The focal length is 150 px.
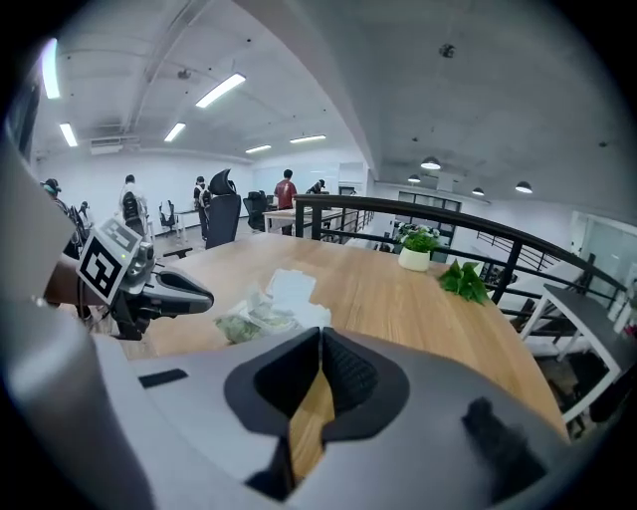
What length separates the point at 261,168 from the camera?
216.60 inches

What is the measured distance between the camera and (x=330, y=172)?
505.7cm

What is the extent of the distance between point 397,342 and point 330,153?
19.735ft

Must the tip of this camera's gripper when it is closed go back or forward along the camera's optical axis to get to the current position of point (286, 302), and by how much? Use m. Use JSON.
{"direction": "forward", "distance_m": 0.149}

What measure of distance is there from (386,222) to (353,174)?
2.65 meters

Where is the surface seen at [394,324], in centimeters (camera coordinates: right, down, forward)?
(16.1, 15.3, 29.6)

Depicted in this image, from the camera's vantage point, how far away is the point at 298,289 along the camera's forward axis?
0.27 metres

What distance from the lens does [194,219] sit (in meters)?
4.14

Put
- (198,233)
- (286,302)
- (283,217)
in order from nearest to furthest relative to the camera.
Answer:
(286,302) < (283,217) < (198,233)

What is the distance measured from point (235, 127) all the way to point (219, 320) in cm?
613.0

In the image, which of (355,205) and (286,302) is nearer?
(286,302)

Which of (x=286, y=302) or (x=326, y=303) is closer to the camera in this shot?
(x=286, y=302)

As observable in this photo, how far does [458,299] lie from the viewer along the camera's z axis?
0.37 metres

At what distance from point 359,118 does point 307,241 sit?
2215mm

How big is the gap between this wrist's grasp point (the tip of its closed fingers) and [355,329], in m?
0.22

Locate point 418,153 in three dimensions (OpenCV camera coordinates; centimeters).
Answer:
(326.8, -340.5, 399.8)

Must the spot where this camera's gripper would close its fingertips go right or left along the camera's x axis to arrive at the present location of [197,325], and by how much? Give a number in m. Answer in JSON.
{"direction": "left", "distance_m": 0.253}

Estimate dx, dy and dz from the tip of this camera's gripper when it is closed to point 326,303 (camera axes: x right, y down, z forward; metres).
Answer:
(0.020, 0.066, 0.251)

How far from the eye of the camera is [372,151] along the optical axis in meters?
3.23

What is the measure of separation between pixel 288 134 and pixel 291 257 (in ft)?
19.50

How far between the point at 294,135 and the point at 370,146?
3.29m

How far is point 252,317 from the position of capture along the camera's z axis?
0.693 ft

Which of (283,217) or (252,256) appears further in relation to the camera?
(283,217)

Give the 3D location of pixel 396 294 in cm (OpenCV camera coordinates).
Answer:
(21.6, 11.5, 40.1)

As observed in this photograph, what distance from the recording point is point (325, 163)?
197.31 inches

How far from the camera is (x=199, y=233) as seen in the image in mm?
3888

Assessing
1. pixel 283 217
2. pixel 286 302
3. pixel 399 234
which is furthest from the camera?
pixel 283 217
